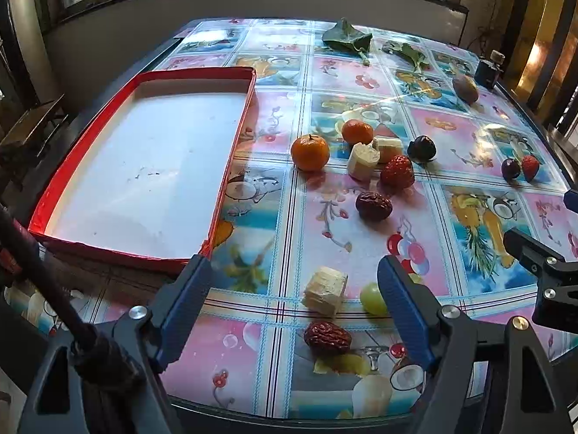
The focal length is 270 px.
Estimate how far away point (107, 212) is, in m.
0.205
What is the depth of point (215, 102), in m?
0.328
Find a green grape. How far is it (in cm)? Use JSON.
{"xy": [373, 298], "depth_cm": 15.7}
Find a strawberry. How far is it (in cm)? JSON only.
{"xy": [398, 172], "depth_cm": 23.0}
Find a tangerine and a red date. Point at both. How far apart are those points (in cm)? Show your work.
Tangerine: at (309, 153), depth ≈ 23.8 cm
Red date: at (326, 338), depth ≈ 13.7 cm
Gap across the image ≈ 11.9 cm
Depth gap = 23.8 - 13.7 = 10.1 cm
Distance = √(gap across the image² + depth gap²) = √(11.9² + 10.1²) = 15.6 cm
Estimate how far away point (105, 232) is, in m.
0.192
